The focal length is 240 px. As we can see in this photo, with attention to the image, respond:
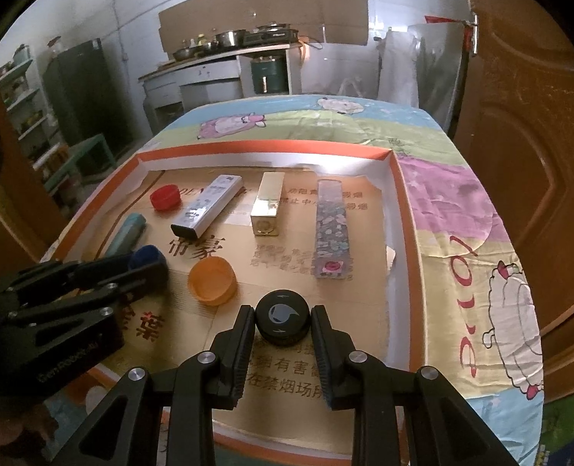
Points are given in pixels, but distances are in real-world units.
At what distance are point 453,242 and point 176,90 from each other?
1.913 meters

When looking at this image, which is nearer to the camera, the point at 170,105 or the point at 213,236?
the point at 213,236

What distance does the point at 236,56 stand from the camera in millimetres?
1196

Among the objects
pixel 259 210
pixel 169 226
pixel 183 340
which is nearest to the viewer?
pixel 183 340

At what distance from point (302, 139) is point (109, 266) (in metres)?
0.252

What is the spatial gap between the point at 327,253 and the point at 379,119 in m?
0.310

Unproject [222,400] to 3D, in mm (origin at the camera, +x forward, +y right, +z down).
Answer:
(61, -21, 54)

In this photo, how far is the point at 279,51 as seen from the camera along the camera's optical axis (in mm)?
1175

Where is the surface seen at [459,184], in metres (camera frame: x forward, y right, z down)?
(0.210, 0.193, -0.058)

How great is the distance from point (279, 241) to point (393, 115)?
34.8 centimetres

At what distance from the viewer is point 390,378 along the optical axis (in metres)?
0.061

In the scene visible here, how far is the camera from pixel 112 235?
18.7 cm

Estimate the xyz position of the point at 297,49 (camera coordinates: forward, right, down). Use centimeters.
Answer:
(127.4, 7.7, -127.4)

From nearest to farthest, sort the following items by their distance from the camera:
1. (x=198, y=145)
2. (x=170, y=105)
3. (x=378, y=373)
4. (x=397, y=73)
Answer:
(x=378, y=373) < (x=198, y=145) < (x=397, y=73) < (x=170, y=105)

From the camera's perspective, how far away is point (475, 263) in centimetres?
14.3

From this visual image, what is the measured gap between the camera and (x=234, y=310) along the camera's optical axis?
13.4 cm

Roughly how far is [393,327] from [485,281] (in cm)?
9.3

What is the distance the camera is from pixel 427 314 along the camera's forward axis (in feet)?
0.397

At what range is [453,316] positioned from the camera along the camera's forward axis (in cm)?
11.7

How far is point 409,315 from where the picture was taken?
0.106 metres

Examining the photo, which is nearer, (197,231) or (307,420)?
(307,420)

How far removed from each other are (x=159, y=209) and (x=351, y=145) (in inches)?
7.29

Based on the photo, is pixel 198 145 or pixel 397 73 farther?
pixel 397 73
